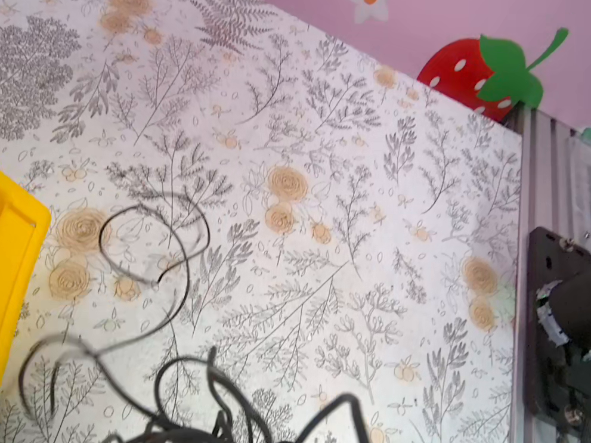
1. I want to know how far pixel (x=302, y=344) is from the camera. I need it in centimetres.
30.0
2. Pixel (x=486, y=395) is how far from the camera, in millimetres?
328
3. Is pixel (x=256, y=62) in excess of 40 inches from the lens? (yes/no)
no
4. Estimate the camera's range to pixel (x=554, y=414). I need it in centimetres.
32.8
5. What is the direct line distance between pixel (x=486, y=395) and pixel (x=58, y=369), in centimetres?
32.8
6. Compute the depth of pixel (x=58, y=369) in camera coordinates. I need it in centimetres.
23.5
